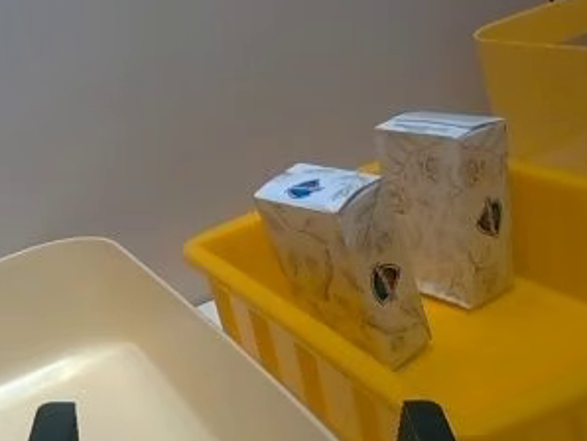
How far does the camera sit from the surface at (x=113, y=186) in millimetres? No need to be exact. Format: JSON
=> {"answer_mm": 480}
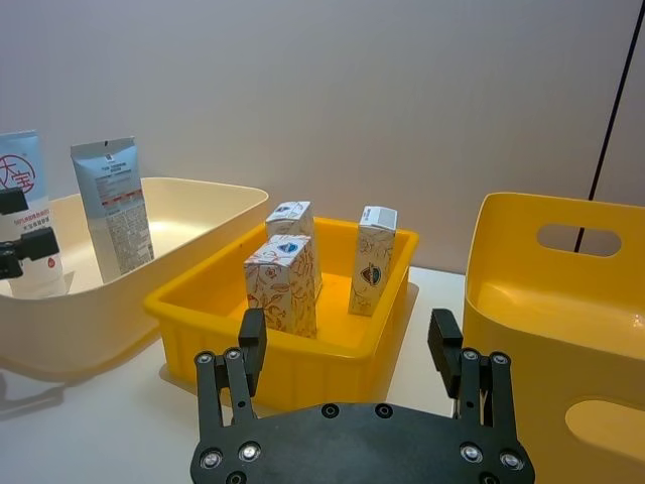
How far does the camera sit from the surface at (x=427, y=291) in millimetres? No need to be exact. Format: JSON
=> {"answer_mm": 473}
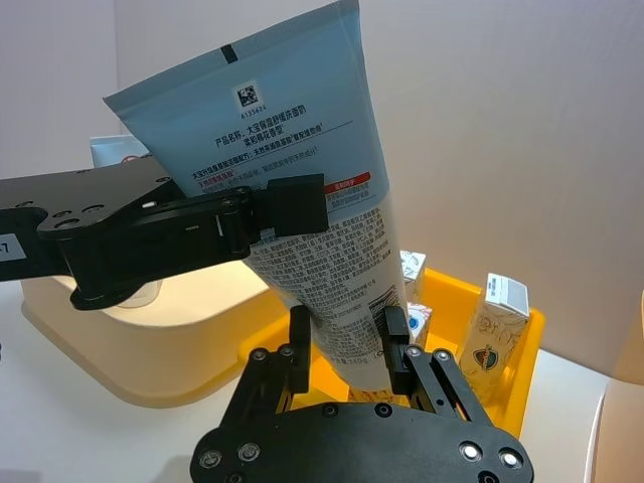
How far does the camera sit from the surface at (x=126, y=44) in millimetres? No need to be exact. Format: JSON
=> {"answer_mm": 724}
